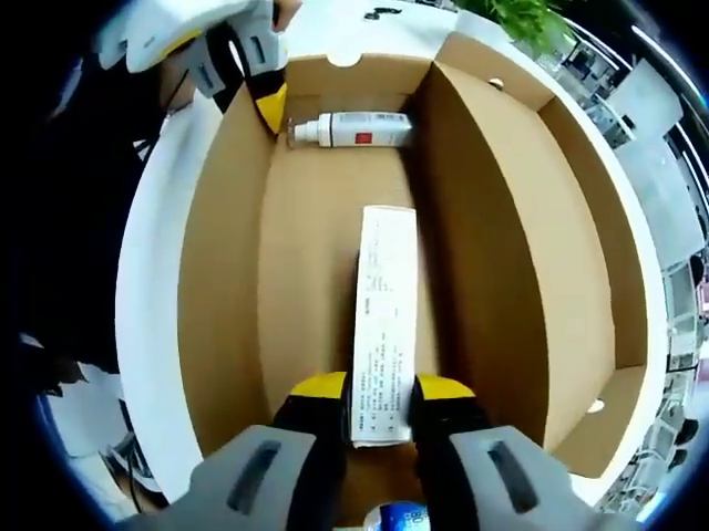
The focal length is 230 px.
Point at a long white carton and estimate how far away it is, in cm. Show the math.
Position in the image: (382, 321)
Opposite edges: (355, 325), (415, 329)
Span in pixels = √((415 − 355)² + (329 − 325)²) = 60 px
Actual span ≈ 2.8 cm
Distance = focal length × actual span ÷ span in pixels = 230 × 2.8 ÷ 60 = 10.7 cm
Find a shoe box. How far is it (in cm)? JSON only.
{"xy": [222, 277], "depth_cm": 11.5}
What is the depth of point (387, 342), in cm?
10.3
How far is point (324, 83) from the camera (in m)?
0.153
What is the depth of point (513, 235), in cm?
11.1
